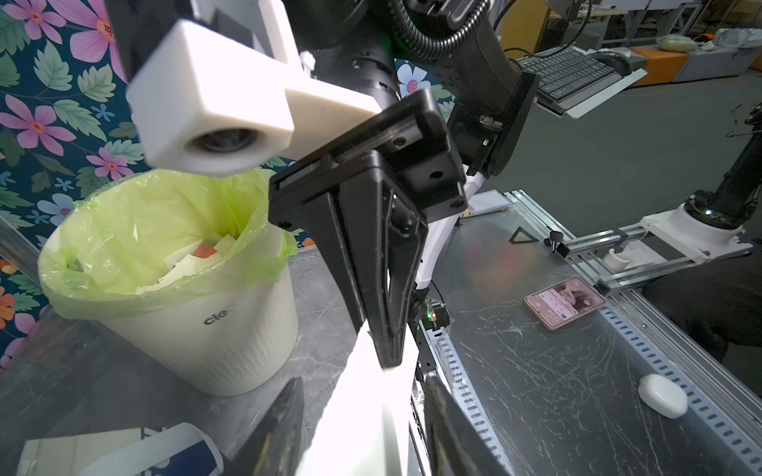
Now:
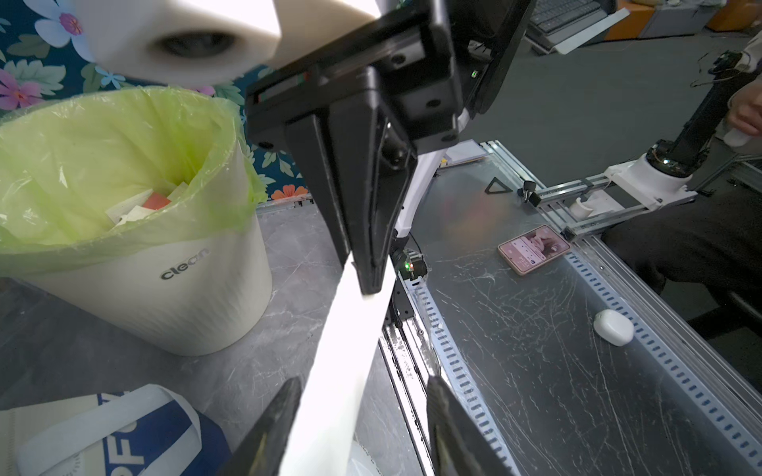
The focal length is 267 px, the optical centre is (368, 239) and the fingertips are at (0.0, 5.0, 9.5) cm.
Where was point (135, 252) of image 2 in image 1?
[186, 301]
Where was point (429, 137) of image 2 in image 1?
[437, 205]
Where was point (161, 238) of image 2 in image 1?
[208, 289]
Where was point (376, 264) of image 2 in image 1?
[393, 333]
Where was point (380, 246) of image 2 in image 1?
[397, 315]
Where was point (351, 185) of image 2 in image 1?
[362, 254]
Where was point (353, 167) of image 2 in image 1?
[363, 236]
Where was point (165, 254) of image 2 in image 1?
[209, 302]
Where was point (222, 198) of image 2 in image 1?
[260, 254]
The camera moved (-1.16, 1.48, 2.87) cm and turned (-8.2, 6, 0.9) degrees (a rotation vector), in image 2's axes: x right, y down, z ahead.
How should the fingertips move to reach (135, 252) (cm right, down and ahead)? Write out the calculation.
Match in image 1: (186, 301)
Lens distortion: small, but non-square pixels can throw off triangulation
Estimated depth ≈ 24.0 cm
Right of the camera ≈ -21.0 cm
Down from the camera ≈ 1.0 cm
From the fingertips = (right, down, depth) − fingertips = (-21.0, 1.0, 24.0) − (0.0, 5.0, 9.5) = (-21.0, -4.0, 14.5) cm
Between the fingers? no
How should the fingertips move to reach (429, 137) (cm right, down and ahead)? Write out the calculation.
Match in image 1: (437, 205)
Lens distortion: small, but non-square pixels can throw off triangulation
Estimated depth ≈ 14.2 cm
Right of the camera ≈ 3.3 cm
Down from the camera ≈ -5.1 cm
From the fingertips = (right, down, depth) − fingertips = (3.3, -5.1, 14.2) − (0.0, 5.0, 9.5) = (3.3, -10.1, 4.7) cm
Between the fingers? no
